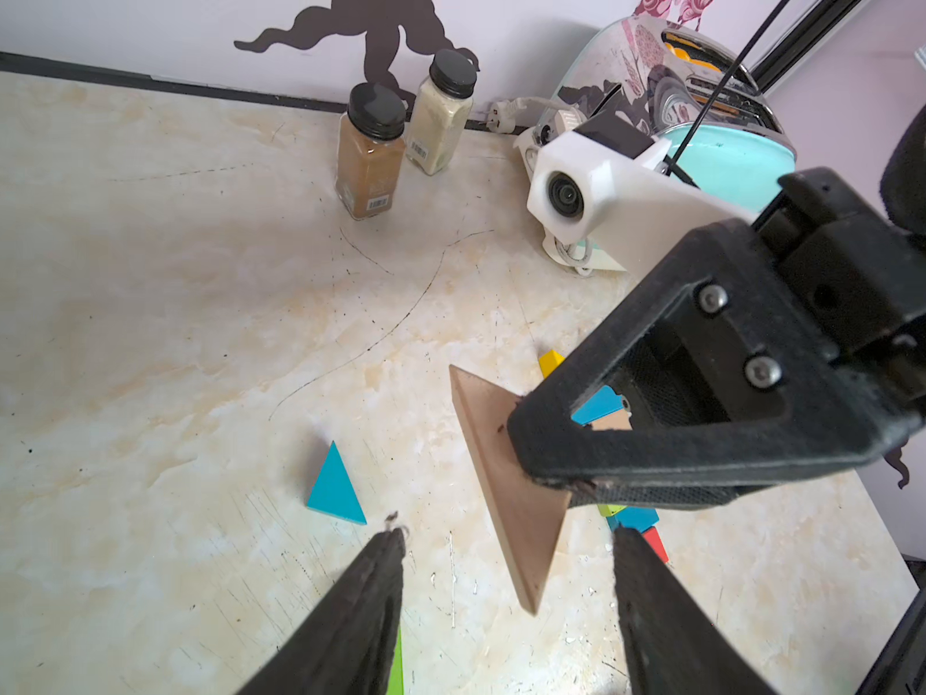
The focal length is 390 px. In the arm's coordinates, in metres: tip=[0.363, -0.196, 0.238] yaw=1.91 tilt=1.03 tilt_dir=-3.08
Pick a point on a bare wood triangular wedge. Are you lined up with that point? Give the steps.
Bare wood triangular wedge: pixel (513, 482)
Where the gripper would land if lowered straight down: (500, 552)
Offset right in the image ≈ -0.003 m
Offset up in the image ≈ 0.014 m
Image right, in the arm's axes = (cos(yaw), sin(yaw)) = (cos(1.91), sin(1.91)) = (-0.333, 0.943)
Image up, in the arm's axes = (-sin(yaw), cos(yaw)) = (-0.943, -0.333)
Move = offset right · image right + offset up · image up = -0.003 · (-0.333, 0.943) + 0.014 · (-0.943, -0.333) = (-0.012, -0.007) m
Target = tip + move = (0.363, -0.196) + (-0.012, -0.007) = (0.351, -0.203) m
Distance to move = √((-0.012)² + (-0.007)²) = 0.014 m
Lined up (within 0.02 m)? 0.014 < 0.02, so yes
